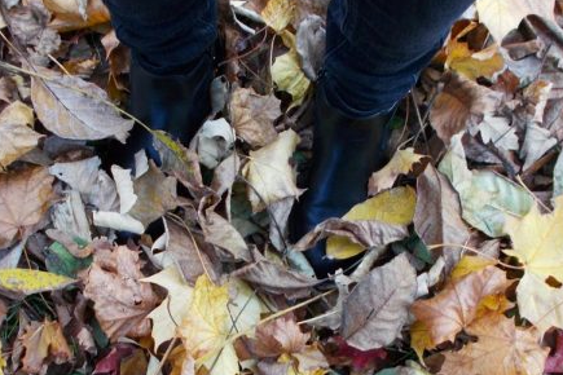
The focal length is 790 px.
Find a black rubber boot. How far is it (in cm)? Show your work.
Location: (337, 171)
Edge pixels: (308, 261), (355, 117)
Size in pixels = sqrt((355 - 308)^2 + (261 - 117)^2) = 151 px
True size ≈ 16.8 cm
Distance from the camera = focal length * true size / size in pixels = 790 * 16.8 / 151 = 87.9 cm
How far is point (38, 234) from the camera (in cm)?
91.3
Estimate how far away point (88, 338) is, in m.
0.874
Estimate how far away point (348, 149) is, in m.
0.847
